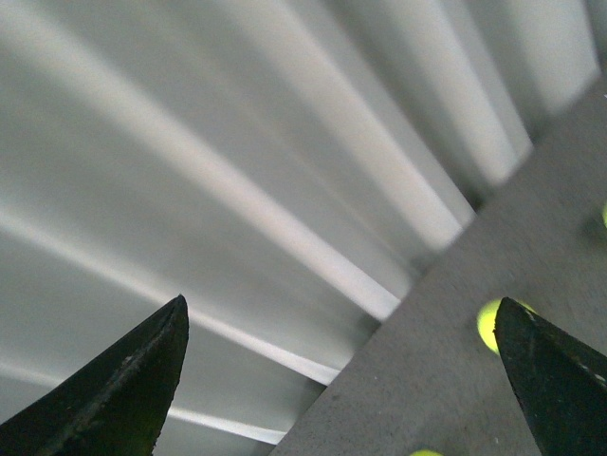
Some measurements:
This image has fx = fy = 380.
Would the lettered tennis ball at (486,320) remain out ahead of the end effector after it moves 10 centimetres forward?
Yes.

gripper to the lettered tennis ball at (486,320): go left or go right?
Right.

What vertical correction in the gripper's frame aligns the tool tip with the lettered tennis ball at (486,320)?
25.2 centimetres down.

